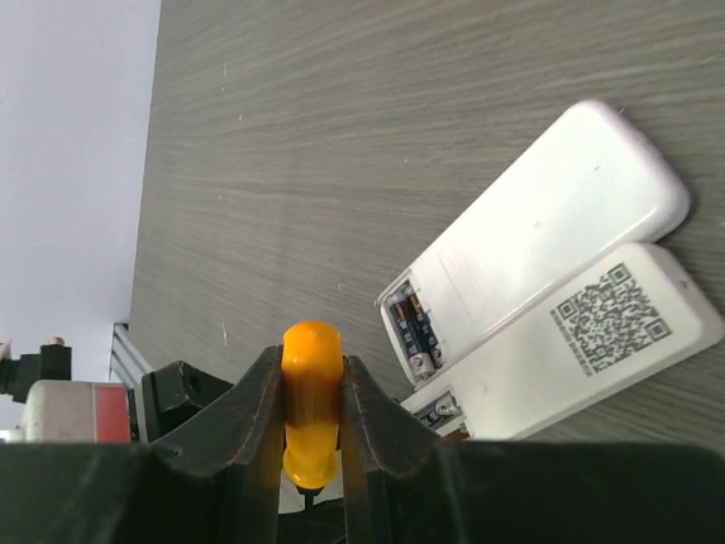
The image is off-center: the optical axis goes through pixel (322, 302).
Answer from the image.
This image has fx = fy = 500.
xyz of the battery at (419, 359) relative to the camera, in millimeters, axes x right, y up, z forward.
(45, -26, 227)

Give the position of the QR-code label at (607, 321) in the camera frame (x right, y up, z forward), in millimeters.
(90, -6, 154)

